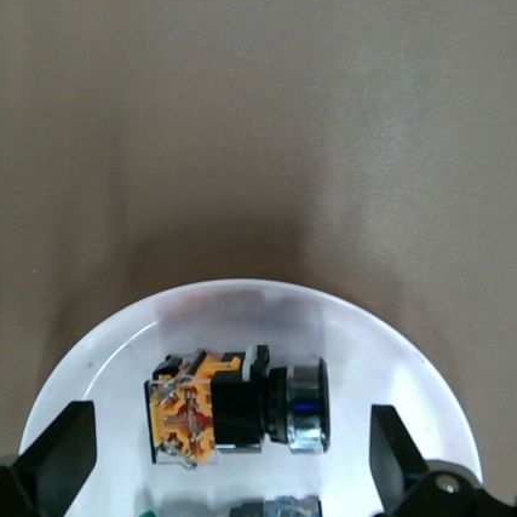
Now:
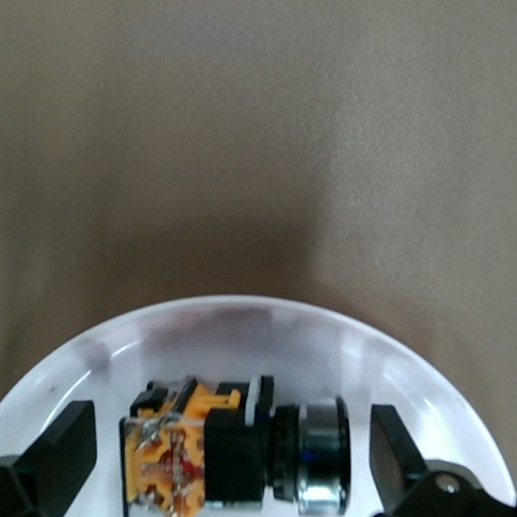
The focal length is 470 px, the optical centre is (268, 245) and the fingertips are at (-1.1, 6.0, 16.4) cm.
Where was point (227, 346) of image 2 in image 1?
[229, 322]
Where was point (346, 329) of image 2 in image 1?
[327, 305]
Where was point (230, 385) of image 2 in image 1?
[233, 354]
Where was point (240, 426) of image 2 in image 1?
[239, 383]
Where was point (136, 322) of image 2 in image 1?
[152, 306]
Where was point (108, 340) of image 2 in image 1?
[131, 322]
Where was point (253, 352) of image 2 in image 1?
[251, 326]
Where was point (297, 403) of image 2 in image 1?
[286, 365]
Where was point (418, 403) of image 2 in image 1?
[390, 364]
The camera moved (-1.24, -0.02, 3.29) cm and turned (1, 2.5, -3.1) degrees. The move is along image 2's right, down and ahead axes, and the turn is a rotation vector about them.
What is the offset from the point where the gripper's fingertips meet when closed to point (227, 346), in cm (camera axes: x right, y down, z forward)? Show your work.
In image 1: (229, 322)
Lens distortion: small
Corrected for the turn = (229, 322) rotated by (-1, -2.5, 3.1) degrees = (204, 328)
Disparity in x = 204 - 227 = -23 px
Pixels from centre = 204 - 268 = -64 px
Depth = (focal length * move right - pixels from centre * move ahead) / disparity = (470 * (-1.24) - (-64) * 3.29) / (-23) = (-582.8 - (-210.56)) / (-23) = -372.24 / (-23) = 16.2 cm
Right of the camera = (x - centre x) * depth / focal length = (227 - 268) * 16.2 / 470 = -1.4 cm
Down from the camera = (y - centre y) * depth / focal length = (346 - 245) * 16.2 / 470 = 3.5 cm
From the fingertips = (right, down, depth) - fingertips = (-1.4, 3.5, 16.2) - (-1.1, 6.0, 16.4) = (-0.3, -2.5, -0.2) cm
Would the fingertips close on that exact spot? no
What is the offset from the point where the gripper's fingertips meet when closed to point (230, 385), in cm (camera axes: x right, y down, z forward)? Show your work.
In image 1: (233, 354)
Lens distortion: small
Corrected for the turn = (233, 354) rotated by (-1, -2.5, 3.1) degrees = (206, 361)
Disparity in x = 206 - 230 = -24 px
Pixels from centre = 206 - 268 = -62 px
Depth = (focal length * move right - pixels from centre * move ahead) / disparity = (470 * (-1.24) - (-62) * 3.29) / (-24) = (-582.8 - (-203.98)) / (-24) = -378.82 / (-24) = 15.8 cm
Right of the camera = (x - centre x) * depth / focal length = (230 - 268) * 15.8 / 470 = -1.3 cm
Down from the camera = (y - centre y) * depth / focal length = (385 - 245) * 15.8 / 470 = 4.7 cm
From the fingertips = (right, down, depth) - fingertips = (-1.3, 4.7, 15.8) - (-1.1, 6.0, 16.4) = (-0.2, -1.3, -0.6) cm
Would the fingertips close on that exact spot? maybe
